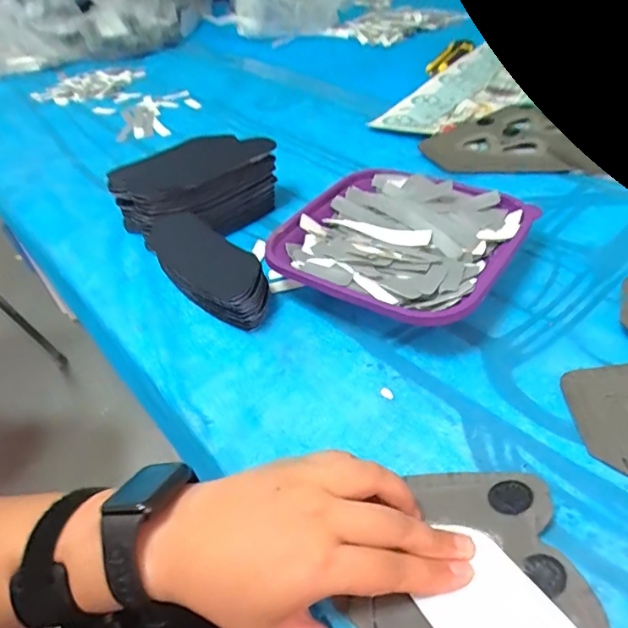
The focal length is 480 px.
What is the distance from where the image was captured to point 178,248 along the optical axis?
19.00 inches

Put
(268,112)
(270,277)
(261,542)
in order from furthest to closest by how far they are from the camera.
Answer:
(268,112) > (270,277) > (261,542)

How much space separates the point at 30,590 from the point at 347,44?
3.791 feet

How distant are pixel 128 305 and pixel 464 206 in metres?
0.317

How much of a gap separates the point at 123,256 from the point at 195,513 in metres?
0.326

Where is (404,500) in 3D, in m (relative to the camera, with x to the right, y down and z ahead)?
(0.047, 0.097, 0.247)

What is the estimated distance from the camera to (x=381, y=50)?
1.037m

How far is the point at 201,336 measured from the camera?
393 millimetres

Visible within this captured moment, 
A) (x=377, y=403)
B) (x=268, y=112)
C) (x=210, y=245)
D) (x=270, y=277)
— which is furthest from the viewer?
(x=268, y=112)

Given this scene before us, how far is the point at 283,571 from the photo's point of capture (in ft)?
0.686

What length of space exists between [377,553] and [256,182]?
39.1 cm

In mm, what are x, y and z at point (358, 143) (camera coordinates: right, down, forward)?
(61, -235, 655)

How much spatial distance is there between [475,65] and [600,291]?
0.612 m

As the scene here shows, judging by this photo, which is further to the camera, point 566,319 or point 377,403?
point 566,319

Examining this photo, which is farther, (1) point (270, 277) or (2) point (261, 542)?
(1) point (270, 277)

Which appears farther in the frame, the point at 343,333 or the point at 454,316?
the point at 343,333

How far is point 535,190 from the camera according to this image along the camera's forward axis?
0.523m

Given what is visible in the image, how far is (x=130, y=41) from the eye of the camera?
1.158 m

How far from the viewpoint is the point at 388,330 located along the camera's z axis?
37.7 cm

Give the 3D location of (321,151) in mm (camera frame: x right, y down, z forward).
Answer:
(10, -224, 653)

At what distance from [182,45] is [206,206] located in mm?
1163

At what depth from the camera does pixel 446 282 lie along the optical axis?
36.4 cm

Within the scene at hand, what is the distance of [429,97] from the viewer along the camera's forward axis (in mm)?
743
